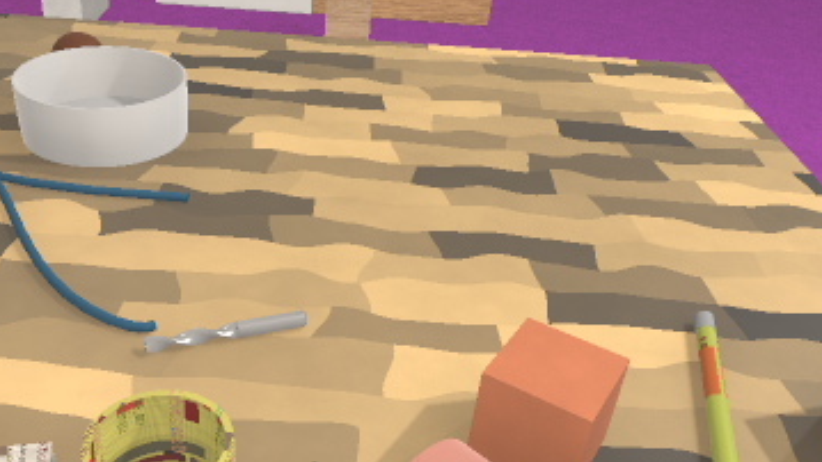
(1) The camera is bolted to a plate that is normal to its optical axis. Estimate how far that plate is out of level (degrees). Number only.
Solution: 59
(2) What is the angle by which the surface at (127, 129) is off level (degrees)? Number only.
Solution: 89
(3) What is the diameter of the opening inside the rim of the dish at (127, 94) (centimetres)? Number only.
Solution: 10.8
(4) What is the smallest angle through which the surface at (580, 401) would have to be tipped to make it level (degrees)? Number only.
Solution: 1
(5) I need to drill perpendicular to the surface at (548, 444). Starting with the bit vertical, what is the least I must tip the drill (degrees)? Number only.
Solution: 90
